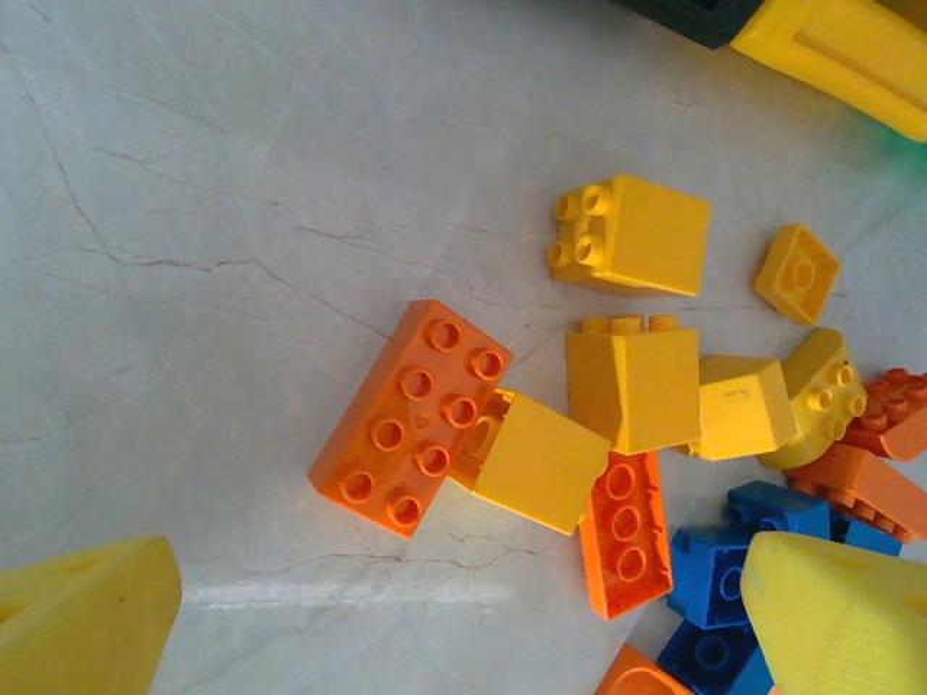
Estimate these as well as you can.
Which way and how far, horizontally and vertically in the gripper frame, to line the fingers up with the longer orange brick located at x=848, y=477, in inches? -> 6.3 right, 3.0 down
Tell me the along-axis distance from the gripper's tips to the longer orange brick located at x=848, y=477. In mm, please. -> 115
